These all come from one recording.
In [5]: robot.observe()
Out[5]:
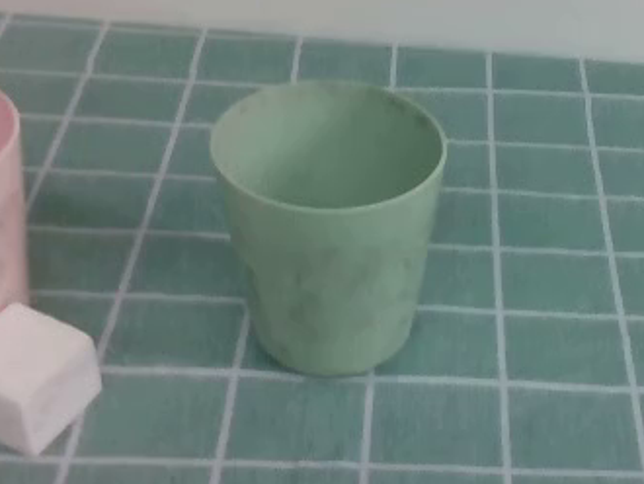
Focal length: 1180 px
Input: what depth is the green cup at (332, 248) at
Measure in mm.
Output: Its depth is about 378 mm.
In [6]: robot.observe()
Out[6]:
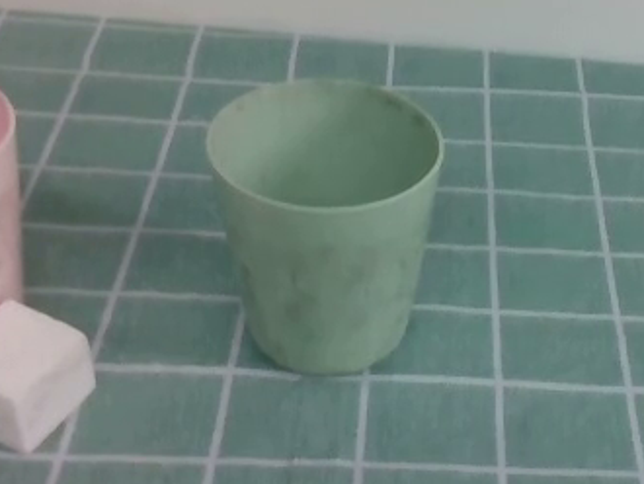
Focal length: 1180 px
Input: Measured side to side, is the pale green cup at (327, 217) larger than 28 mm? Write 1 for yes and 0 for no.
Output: 1
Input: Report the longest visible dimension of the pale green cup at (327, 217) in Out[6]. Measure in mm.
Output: Around 107 mm, longest side.
